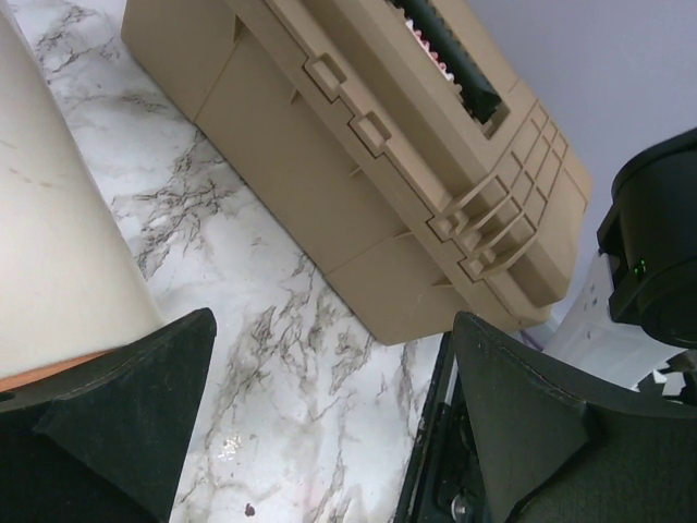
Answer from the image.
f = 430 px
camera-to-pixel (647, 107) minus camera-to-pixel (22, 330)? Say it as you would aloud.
thirty-nine centimetres
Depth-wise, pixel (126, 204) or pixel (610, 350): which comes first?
pixel (610, 350)
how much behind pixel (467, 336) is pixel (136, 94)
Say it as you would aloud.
twenty-seven centimetres
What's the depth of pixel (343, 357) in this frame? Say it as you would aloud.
forty-four centimetres
